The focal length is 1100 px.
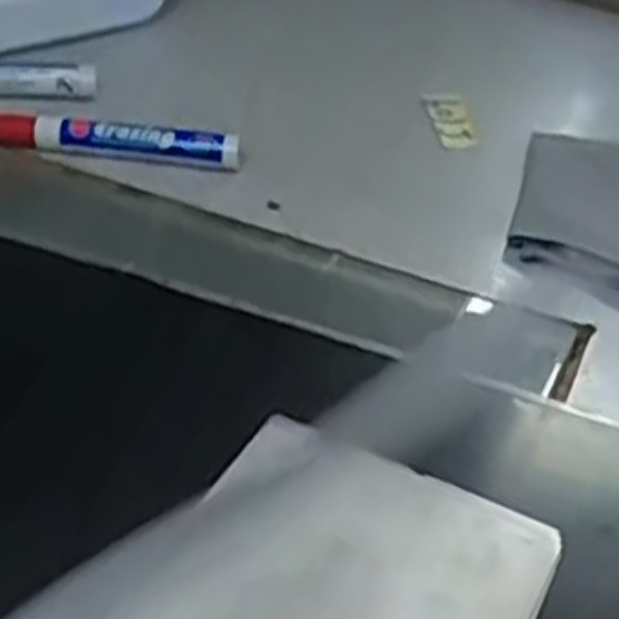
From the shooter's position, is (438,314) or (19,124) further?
(19,124)

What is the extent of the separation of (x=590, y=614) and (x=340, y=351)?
15.8 cm

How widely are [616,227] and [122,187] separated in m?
0.24

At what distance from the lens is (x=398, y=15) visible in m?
0.77

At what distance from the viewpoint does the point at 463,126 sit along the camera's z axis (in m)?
0.61

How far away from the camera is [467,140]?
60.8cm

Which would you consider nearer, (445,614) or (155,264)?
(445,614)

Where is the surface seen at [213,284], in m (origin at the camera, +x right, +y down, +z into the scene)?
(-0.041, -0.011, 0.478)

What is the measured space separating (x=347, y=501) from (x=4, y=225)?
0.23m

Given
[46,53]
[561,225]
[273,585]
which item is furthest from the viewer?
[46,53]

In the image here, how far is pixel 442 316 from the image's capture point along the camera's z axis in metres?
0.47

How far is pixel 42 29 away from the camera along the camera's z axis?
628 mm

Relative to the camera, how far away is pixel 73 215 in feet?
1.71

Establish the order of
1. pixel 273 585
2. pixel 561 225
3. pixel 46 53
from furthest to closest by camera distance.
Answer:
pixel 46 53, pixel 561 225, pixel 273 585

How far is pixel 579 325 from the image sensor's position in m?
0.48

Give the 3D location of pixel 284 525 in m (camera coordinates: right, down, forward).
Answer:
(-0.008, 0.069, 0.351)

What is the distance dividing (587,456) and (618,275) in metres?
0.12

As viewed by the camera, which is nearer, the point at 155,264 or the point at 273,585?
the point at 273,585

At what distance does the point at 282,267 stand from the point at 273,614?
19.8 cm

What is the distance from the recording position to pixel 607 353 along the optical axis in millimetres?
457

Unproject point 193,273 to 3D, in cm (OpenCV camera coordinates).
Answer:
(-5.0, -1.5, 48.4)

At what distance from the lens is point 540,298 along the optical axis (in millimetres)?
489

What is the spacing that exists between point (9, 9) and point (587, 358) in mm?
366
